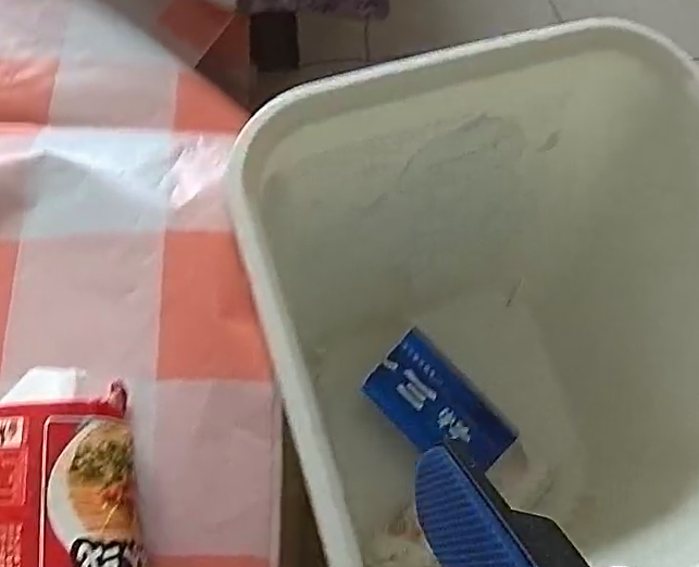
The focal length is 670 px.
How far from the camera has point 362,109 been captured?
26.5 centimetres

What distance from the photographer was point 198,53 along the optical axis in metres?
0.428

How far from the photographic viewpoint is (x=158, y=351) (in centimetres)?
21.4

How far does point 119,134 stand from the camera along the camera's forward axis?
262 mm

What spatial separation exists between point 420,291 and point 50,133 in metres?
0.261

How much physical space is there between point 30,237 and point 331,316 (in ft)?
0.762

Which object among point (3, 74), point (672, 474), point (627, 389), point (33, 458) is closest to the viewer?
point (33, 458)

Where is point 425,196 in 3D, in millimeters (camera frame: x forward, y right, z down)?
(340, 40, -44)

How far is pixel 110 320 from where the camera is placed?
217 mm

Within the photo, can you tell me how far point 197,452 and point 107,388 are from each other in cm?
3.7

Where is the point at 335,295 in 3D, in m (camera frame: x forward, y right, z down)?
(0.409, -0.009, 0.007)

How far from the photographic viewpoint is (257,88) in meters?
0.575

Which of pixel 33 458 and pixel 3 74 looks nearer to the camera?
pixel 33 458

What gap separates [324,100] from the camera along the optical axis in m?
0.256

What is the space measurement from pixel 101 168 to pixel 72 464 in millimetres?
125

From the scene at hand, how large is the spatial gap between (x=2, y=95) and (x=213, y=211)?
12.3cm

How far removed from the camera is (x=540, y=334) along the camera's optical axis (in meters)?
0.479

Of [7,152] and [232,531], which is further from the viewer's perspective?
[7,152]

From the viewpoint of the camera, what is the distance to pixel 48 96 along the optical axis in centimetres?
27.0

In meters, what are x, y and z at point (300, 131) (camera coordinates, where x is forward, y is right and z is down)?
(0.260, -0.018, -0.059)

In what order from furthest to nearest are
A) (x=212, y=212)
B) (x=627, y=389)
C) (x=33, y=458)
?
(x=627, y=389)
(x=212, y=212)
(x=33, y=458)

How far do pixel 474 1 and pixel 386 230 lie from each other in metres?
0.399
